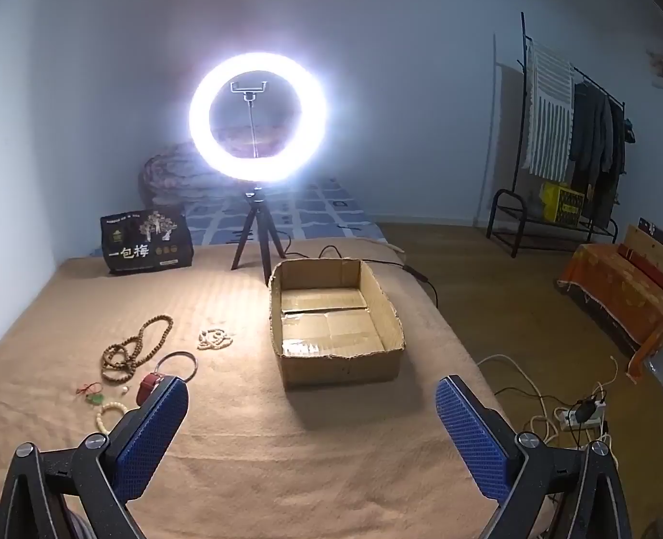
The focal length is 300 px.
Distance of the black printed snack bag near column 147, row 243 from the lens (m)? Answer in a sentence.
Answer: It's about 0.61 m away.
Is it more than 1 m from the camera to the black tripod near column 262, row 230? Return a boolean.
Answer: false
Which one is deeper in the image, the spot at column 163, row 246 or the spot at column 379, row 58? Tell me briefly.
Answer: Farther: the spot at column 379, row 58
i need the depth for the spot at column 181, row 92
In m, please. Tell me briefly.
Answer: Depth: 1.32 m.
